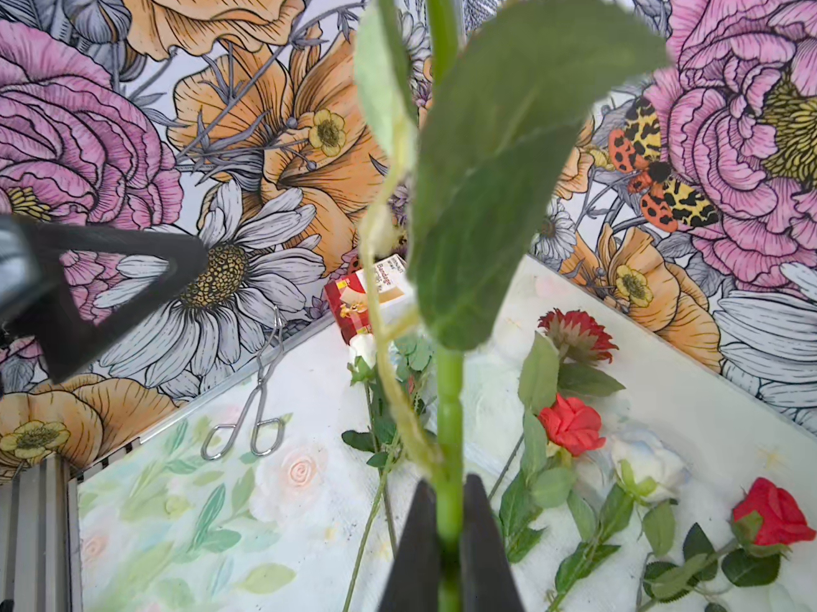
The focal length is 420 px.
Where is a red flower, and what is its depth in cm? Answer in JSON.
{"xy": [571, 421], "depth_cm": 46.3}
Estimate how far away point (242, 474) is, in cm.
50.2
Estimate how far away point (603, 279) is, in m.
0.638
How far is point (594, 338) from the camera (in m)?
0.533
